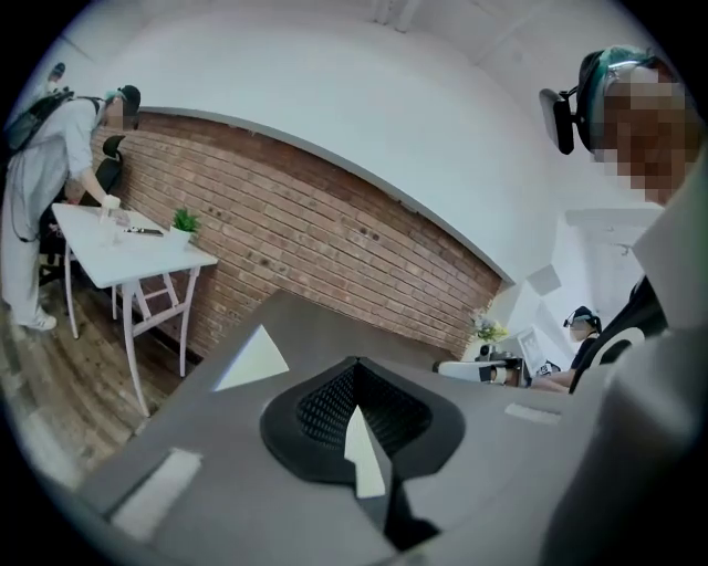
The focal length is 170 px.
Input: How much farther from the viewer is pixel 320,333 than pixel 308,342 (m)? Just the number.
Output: 0.084
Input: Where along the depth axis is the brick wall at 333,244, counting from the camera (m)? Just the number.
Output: 0.786
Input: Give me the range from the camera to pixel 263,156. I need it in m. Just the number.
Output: 0.637
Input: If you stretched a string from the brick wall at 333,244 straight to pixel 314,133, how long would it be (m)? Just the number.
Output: 0.507
